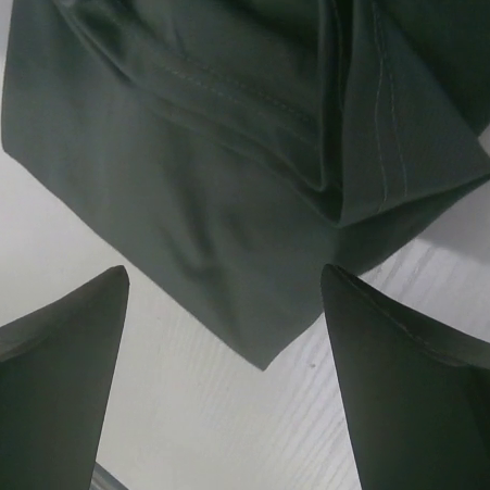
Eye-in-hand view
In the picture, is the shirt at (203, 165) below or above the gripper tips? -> Above.
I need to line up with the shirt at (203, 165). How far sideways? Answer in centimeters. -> Left 1.0 centimeters.
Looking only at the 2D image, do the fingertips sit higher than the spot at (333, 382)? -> Yes.
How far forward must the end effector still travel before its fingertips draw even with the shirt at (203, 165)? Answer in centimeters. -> Approximately 6.6 centimeters.
